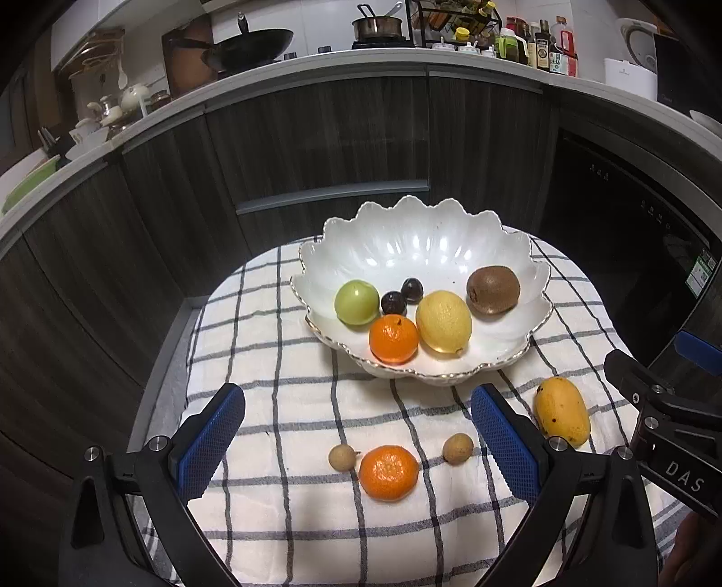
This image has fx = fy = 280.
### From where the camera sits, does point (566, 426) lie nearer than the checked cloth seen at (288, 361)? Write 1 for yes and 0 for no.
1

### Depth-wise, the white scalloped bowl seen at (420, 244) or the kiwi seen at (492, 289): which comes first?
Should be the kiwi.

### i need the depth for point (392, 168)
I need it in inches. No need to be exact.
Estimated at 28 in.

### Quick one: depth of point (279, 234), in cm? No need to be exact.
Maybe 84 cm.

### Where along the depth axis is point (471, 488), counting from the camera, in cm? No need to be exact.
I'd say 18 cm.

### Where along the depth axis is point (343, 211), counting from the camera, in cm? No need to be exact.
It's 79 cm away.

